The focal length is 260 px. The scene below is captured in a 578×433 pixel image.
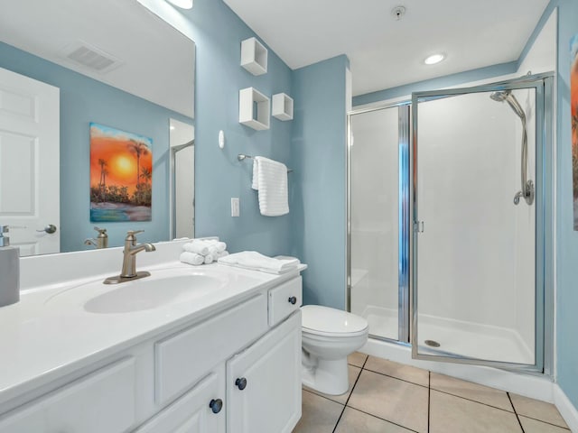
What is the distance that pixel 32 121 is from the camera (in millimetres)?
822

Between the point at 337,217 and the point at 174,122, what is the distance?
132 centimetres

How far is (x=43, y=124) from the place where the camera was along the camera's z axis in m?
0.85

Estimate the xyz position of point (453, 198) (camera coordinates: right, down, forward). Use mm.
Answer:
(1391, -149, 2211)

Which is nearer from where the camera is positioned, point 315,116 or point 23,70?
point 23,70

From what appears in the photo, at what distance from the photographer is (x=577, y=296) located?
1253mm

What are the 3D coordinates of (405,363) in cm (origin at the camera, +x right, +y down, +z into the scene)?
(83, 105, 187)

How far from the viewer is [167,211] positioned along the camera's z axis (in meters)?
1.25

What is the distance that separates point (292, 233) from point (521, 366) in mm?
1716

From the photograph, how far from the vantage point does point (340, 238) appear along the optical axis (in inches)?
81.3

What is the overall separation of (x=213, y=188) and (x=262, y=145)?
573 mm

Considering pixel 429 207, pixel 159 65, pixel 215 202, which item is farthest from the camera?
pixel 429 207

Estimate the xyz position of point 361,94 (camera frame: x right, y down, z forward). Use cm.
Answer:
(76, -128, 275)

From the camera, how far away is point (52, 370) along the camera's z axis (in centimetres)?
40

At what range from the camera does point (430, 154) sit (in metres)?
2.17

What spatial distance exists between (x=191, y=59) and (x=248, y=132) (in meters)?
0.52

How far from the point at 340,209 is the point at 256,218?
0.68m

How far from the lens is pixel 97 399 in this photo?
0.47m

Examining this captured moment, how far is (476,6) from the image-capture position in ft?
5.16

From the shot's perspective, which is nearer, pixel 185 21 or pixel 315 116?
pixel 185 21

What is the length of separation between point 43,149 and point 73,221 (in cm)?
25

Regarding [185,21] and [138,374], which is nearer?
[138,374]

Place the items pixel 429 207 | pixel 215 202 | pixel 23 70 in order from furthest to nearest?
pixel 429 207
pixel 215 202
pixel 23 70
